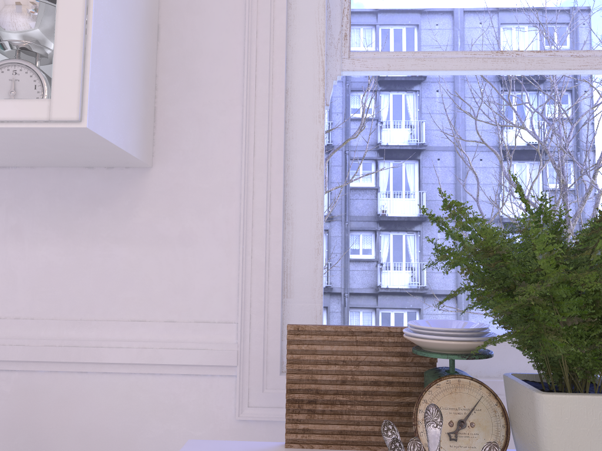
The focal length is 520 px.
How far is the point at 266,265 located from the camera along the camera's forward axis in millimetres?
1358

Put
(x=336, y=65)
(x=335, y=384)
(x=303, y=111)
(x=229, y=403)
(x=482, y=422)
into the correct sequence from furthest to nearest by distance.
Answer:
1. (x=336, y=65)
2. (x=303, y=111)
3. (x=229, y=403)
4. (x=335, y=384)
5. (x=482, y=422)

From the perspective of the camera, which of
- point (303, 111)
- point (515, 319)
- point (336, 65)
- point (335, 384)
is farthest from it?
point (336, 65)

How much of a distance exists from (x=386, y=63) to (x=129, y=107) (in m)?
0.75

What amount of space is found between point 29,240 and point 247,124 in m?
0.66

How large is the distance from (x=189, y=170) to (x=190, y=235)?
175 millimetres

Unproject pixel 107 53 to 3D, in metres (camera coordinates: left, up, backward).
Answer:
(0.41, 0.37, -1.11)

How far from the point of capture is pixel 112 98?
114 cm

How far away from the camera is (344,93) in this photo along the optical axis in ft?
15.8

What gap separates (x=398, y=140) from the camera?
476 cm

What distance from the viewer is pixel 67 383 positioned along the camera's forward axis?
1.36 m

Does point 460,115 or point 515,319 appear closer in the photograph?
point 515,319

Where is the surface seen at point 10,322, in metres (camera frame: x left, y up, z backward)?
(0.77, -0.26, -1.38)

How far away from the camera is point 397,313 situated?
4.61m

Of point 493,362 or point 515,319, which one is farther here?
point 493,362

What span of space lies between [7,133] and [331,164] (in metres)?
3.82

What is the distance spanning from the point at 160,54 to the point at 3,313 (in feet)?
2.66

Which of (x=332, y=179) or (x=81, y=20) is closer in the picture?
(x=81, y=20)

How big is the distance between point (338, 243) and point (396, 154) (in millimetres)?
977

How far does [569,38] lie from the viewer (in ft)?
5.02

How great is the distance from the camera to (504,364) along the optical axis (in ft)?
4.41

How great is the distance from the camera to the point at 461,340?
2.82ft

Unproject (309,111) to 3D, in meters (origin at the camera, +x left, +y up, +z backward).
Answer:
(-0.02, 0.31, -1.43)
